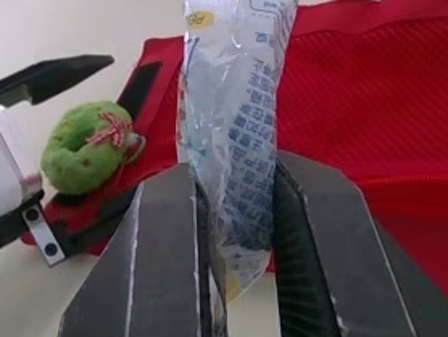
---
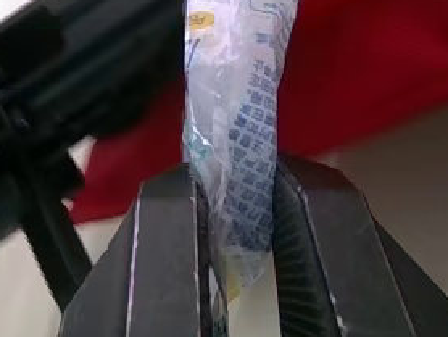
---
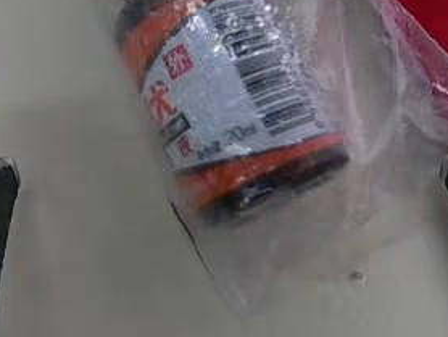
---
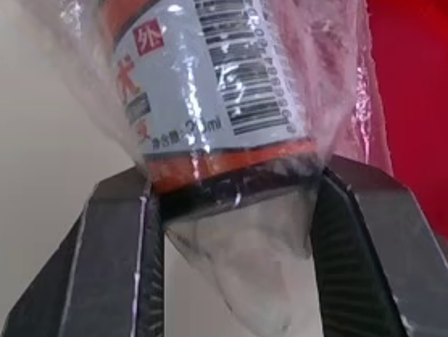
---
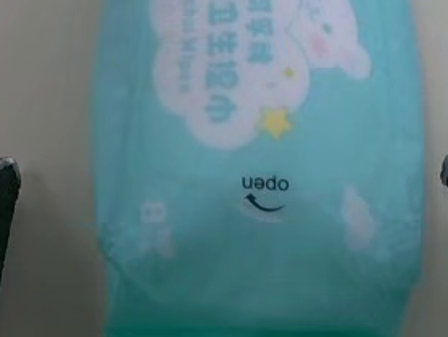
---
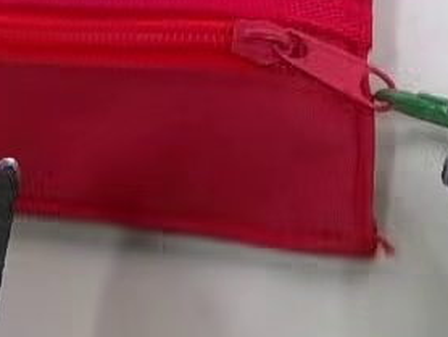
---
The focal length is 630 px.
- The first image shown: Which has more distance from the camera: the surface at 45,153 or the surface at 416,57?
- The surface at 45,153
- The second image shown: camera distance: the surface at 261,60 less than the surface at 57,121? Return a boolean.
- True
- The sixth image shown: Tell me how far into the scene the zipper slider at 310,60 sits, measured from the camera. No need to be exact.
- About 12 cm
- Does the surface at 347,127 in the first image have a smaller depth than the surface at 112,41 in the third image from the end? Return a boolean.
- False
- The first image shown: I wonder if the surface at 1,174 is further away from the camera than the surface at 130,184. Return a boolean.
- False
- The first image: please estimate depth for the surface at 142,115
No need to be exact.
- About 40 cm
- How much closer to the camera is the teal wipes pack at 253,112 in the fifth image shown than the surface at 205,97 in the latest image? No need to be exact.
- 3 cm
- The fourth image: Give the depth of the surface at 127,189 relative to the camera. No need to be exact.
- About 8 cm
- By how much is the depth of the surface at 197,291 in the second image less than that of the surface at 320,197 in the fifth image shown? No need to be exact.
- 3 cm
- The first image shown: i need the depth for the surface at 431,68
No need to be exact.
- About 31 cm
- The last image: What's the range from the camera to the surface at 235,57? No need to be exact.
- About 12 cm
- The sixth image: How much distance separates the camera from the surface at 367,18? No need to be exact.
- About 13 cm
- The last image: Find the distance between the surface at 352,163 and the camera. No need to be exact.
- About 12 cm
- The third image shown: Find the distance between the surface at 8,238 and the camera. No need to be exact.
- About 10 cm
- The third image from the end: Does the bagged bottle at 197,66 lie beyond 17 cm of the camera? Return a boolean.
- False
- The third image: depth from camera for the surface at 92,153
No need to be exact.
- About 11 cm
